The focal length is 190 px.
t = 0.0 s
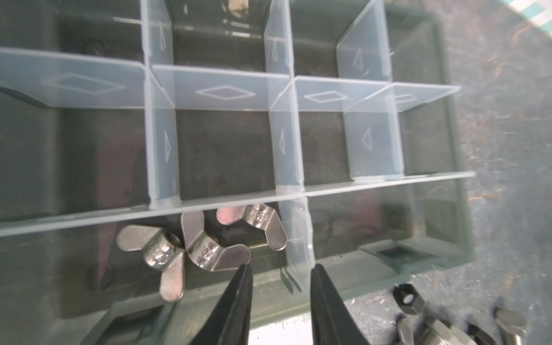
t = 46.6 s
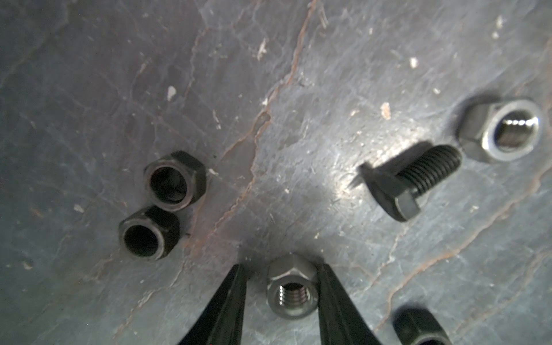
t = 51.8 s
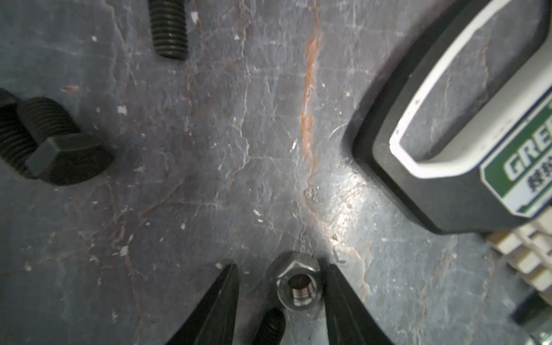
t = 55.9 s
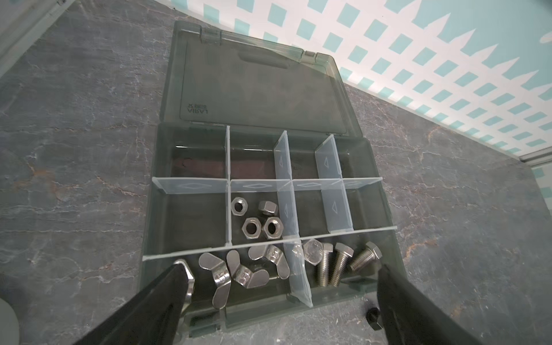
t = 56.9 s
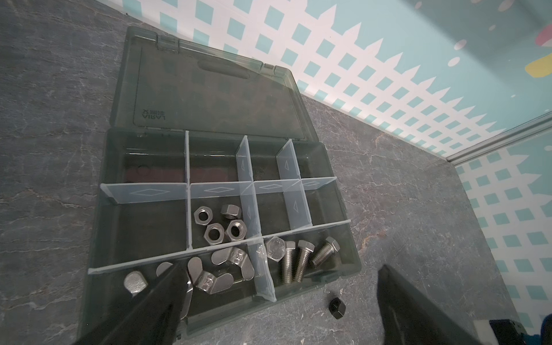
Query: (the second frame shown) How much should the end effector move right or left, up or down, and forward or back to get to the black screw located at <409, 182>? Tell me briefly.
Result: Travel 50 mm right, 50 mm up and 1 mm forward.
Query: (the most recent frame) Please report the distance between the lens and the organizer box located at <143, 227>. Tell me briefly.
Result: Approximately 217 mm.
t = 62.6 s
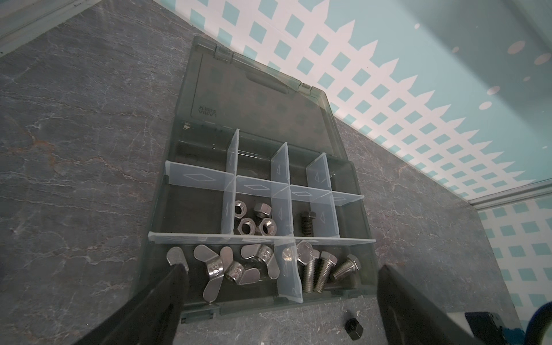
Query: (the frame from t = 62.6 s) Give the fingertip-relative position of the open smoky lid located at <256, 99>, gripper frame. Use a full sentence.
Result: Move the gripper 39 mm left, 30 mm up and 326 mm forward.
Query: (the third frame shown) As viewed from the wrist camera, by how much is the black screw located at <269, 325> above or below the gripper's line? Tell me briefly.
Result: Looks like 14 mm down.
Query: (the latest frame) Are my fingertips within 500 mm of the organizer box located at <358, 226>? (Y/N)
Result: Y
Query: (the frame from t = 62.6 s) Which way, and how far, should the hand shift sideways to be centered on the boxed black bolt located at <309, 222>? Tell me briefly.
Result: About 49 mm right.
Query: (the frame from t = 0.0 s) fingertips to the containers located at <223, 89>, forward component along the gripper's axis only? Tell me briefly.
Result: About 63 mm.
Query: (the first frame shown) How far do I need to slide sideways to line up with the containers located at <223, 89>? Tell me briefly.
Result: Around 32 mm left.
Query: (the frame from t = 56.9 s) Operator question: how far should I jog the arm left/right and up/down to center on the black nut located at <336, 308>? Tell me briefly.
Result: Roughly 82 mm right and 200 mm down.
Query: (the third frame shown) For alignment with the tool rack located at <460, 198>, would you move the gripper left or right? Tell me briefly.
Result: It's right for the tool rack located at <460, 198>.
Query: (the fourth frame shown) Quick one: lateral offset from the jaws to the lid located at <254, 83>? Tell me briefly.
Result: 40 mm left or so.
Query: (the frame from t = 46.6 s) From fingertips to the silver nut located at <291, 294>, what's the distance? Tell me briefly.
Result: About 9 mm from the silver nut located at <291, 294>.
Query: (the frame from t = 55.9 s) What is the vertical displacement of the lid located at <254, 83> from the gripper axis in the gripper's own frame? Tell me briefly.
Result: Nudge it 59 mm up.
